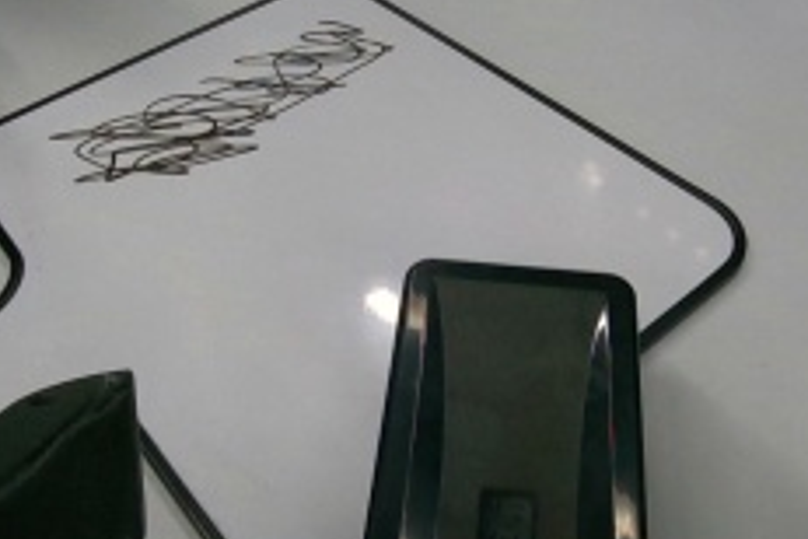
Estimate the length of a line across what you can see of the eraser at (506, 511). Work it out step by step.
Real span ~ 4.8 cm
Endpoints: (369, 511), (641, 511)
Span in the image = 641 - 369 = 272 px
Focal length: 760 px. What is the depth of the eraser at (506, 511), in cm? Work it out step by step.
Depth = focal length * real span / span in the image = 760 * 4.8 / 272 = 13.4 cm
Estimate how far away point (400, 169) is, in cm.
23.0
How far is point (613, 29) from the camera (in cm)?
27.4
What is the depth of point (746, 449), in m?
0.170
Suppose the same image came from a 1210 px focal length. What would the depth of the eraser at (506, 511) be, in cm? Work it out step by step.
Depth = focal length * real span / span in the image = 1210 * 4.8 / 272 = 21.4 cm
